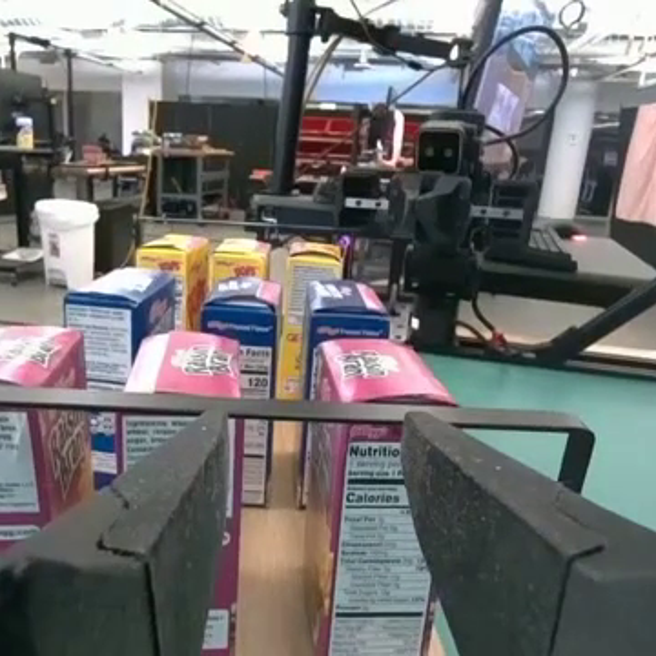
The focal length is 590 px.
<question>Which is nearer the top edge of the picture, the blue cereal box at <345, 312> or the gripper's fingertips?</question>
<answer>the blue cereal box at <345, 312></answer>
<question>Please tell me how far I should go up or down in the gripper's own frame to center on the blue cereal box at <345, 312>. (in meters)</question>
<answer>down: 0.041</answer>
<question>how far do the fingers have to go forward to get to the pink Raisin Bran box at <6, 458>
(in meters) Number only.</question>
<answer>0.072</answer>
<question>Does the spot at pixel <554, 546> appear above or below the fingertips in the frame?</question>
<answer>below</answer>
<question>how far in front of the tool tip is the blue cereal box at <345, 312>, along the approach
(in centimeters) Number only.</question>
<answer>20.4</answer>
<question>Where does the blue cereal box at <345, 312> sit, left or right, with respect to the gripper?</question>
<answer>right</answer>
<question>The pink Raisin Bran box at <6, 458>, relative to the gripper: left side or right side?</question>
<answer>left</answer>
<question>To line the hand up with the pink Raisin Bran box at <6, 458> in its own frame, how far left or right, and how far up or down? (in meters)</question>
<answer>left: 0.095, down: 0.049</answer>
